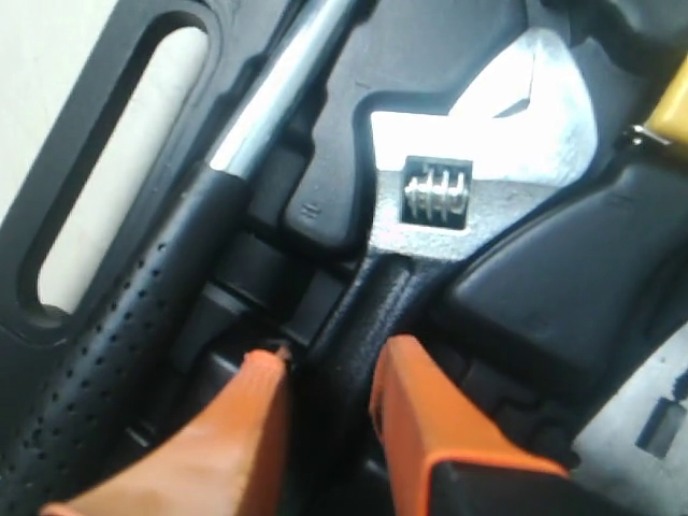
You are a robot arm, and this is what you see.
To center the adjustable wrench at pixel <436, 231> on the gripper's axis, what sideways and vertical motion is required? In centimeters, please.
You'd move 2.3 cm right and 3.0 cm up.
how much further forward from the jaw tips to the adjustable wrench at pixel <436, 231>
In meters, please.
That'd be 0.014 m.
